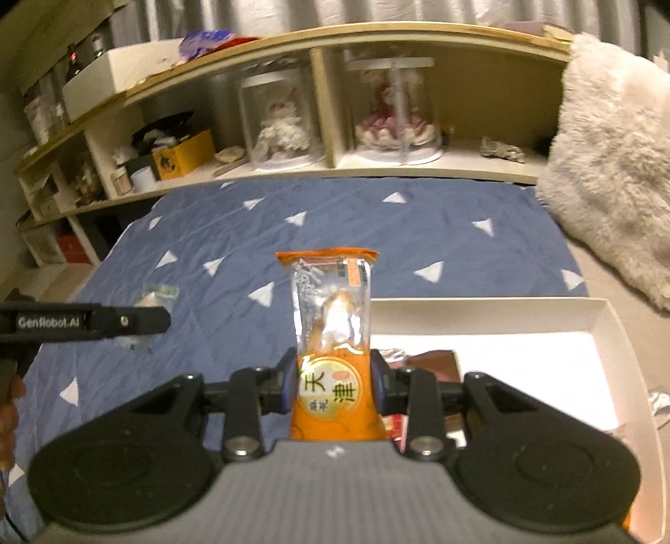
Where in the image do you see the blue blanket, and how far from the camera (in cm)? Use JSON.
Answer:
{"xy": [335, 221], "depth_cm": 48.6}

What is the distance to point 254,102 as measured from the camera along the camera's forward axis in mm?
580

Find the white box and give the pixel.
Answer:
[603, 317]

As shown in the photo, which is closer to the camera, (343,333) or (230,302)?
(343,333)

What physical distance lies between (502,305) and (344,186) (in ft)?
1.225

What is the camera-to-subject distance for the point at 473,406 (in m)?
0.076

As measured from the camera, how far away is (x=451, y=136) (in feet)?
2.284

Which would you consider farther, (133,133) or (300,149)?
(133,133)

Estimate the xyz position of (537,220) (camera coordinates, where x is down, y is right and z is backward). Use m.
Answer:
(-0.106, 0.336, -0.428)

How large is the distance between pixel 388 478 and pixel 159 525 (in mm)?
41

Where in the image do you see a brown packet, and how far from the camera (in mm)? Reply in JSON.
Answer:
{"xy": [435, 362], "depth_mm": 292}

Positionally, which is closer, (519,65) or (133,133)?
(519,65)

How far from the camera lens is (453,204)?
0.482 meters

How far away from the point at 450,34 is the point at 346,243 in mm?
415

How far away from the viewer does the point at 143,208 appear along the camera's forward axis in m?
0.790

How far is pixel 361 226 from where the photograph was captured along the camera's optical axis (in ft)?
1.543

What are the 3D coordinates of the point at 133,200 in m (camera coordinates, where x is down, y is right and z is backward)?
(-0.250, -0.595, -0.757)

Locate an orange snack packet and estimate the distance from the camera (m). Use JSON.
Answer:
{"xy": [332, 334], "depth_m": 0.131}

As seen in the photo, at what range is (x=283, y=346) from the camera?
0.344 metres

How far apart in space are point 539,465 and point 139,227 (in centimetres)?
72.1

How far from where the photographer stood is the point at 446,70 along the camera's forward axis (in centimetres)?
61.2
